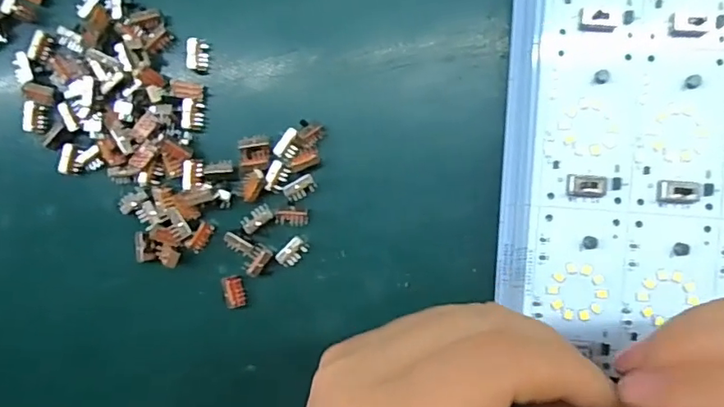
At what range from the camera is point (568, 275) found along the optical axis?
201mm

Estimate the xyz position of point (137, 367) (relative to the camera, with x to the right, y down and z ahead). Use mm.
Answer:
(-104, 76, 253)

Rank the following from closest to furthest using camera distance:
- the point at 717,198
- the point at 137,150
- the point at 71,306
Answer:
the point at 717,198, the point at 137,150, the point at 71,306

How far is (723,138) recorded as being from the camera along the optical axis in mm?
199

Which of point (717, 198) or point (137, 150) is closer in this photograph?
point (717, 198)

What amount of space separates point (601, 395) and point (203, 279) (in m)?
0.168

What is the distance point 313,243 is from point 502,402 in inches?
4.90

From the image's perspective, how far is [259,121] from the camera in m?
0.238

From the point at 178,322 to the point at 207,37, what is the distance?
0.128m

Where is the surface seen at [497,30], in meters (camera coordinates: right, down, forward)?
(0.058, -0.074, 0.234)

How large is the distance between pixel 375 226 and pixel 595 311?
0.093 meters

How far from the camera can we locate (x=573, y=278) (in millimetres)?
201

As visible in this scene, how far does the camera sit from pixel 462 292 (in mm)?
235

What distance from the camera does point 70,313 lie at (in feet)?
0.844

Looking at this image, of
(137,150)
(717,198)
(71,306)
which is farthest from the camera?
(71,306)

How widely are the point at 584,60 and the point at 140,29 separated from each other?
0.182m

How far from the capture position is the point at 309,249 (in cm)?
23.7

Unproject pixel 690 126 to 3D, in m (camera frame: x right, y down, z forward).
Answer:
(0.119, -0.028, 0.199)

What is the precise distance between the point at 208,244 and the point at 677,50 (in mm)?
199

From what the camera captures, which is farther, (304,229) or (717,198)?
(304,229)

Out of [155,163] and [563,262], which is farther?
[155,163]

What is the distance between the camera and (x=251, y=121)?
239 mm

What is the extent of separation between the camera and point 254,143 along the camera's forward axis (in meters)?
0.236
